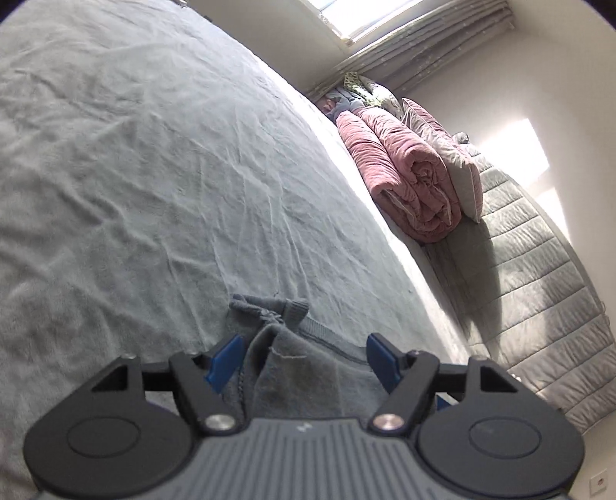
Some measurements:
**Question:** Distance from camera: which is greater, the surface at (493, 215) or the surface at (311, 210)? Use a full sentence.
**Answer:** Comparing the surface at (311, 210) and the surface at (493, 215), the more distant object is the surface at (493, 215).

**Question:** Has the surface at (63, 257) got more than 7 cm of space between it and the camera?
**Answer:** Yes

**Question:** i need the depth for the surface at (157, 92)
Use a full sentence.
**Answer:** The z-distance from the camera to the surface at (157, 92) is 28.8 cm.

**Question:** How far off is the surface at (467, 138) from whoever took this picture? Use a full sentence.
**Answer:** In camera coordinates, the surface at (467, 138) has a depth of 145.0 cm.

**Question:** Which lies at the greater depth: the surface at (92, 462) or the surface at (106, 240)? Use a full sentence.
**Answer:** As for the surface at (92, 462) and the surface at (106, 240), the farther away is the surface at (106, 240).

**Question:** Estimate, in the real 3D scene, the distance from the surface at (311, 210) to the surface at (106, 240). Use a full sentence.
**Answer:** A straight line from the surface at (311, 210) to the surface at (106, 240) would be 34.4 cm long.

